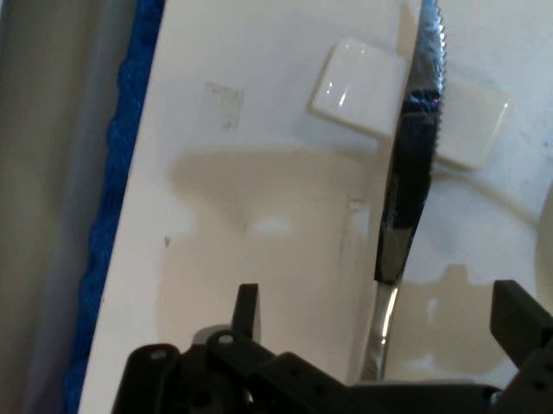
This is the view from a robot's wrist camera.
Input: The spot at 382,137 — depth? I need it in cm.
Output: 21.8cm
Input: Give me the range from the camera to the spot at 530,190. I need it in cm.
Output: 22.0cm
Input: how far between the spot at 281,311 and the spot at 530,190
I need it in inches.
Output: 4.8in
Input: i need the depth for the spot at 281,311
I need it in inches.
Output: 9.8in
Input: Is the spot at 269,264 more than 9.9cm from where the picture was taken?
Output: yep
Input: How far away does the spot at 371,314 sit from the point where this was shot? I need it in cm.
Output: 23.7cm
